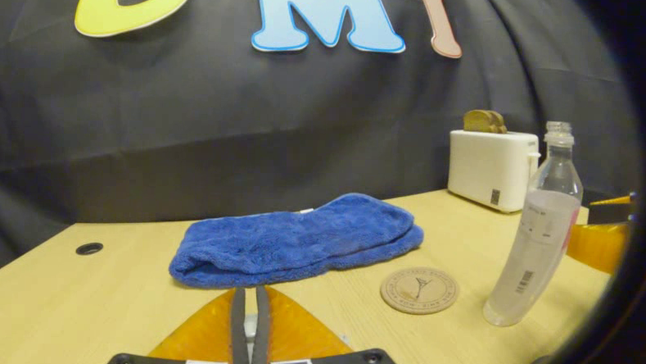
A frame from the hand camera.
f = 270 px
Along the camera's viewing axis, pixel (50, 247) is 28.8cm out.
Measured from the camera, pixel (137, 312) is 20.6cm away.
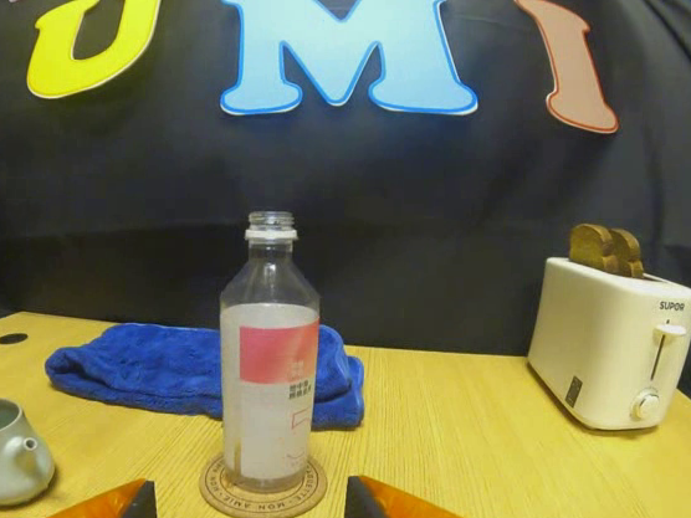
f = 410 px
Along the camera's viewing axis, pixel (403, 394) is 38.9cm out.
Measured from the camera, pixel (287, 280) is 20.7cm away.
